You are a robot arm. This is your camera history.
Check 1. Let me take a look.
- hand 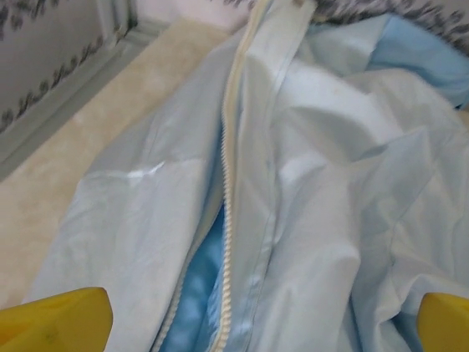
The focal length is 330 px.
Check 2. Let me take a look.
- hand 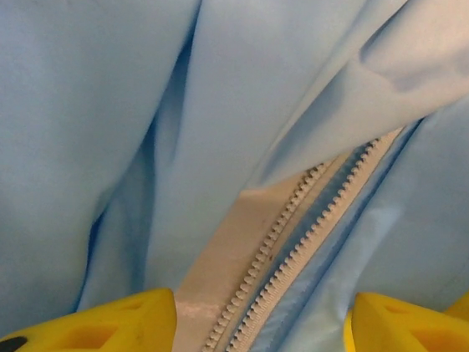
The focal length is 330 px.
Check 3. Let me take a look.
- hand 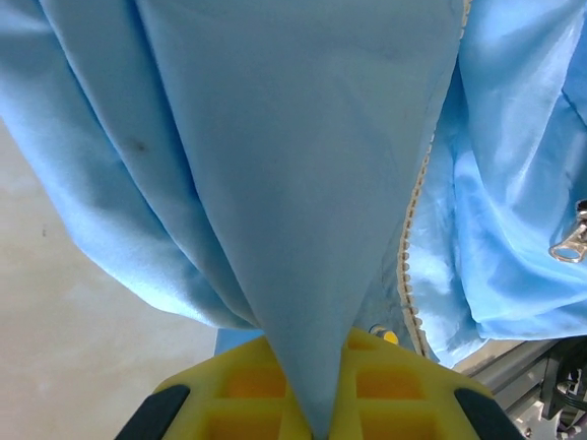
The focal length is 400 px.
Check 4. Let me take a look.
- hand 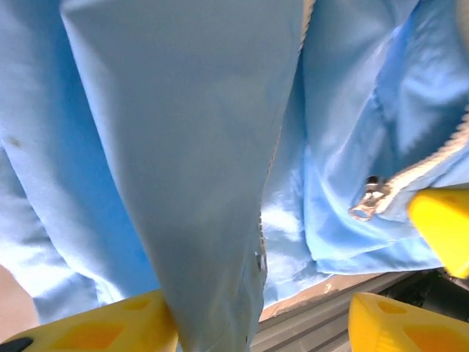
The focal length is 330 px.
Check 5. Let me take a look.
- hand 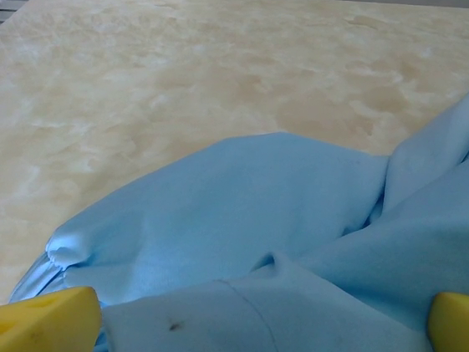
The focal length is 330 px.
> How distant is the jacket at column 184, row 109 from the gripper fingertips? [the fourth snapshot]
Around 6.0 cm
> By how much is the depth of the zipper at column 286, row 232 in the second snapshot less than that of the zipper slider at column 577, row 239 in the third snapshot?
2.3 cm
